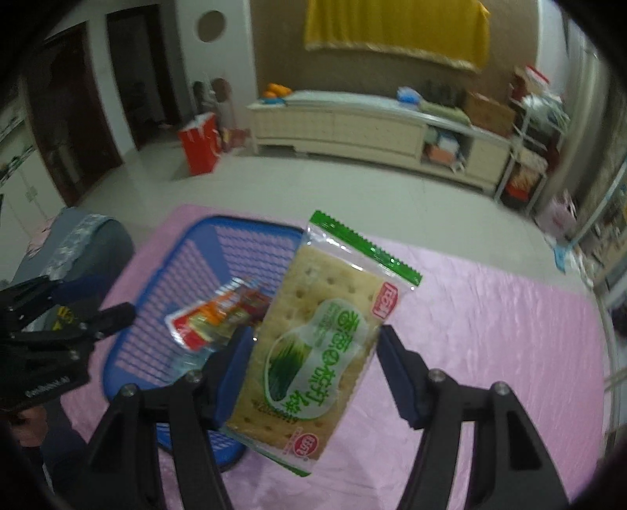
Prompt: I'd like the distance from the camera to the surface at <327, 430>.
Options: 2 in | 4 in | 1 in
Response: 4 in

Prompt: Give an estimate of the distance between the surface at <501, 261> and the green-edged cracker packet near <321, 337>.
Options: 151 in | 49 in | 266 in | 86 in
Response: 49 in

Prompt: What's the distance from my viewpoint to the green-edged cracker packet near <321, 337>?
Options: 3 in | 4 in
Response: 4 in

Prompt: What is the depth value of the surface at <246, 410>?
Options: 8 in | 14 in | 4 in | 2 in
Response: 4 in

Prompt: Which one's nearer, the surface at <432, 233> or the surface at <429, 259>?
Options: the surface at <429, 259> | the surface at <432, 233>
Response: the surface at <429, 259>

Prompt: How far away does the surface at <196, 135> sit from the point where this was shot?
Options: 70 in | 104 in | 47 in | 155 in
Response: 47 in

Prompt: How far is the surface at <214, 179> from where the picture was taken?
Options: 25 in | 54 in
Response: 54 in

Prompt: Depth reading at the surface at <501, 261>?
Options: 11 in | 37 in | 20 in
Response: 37 in

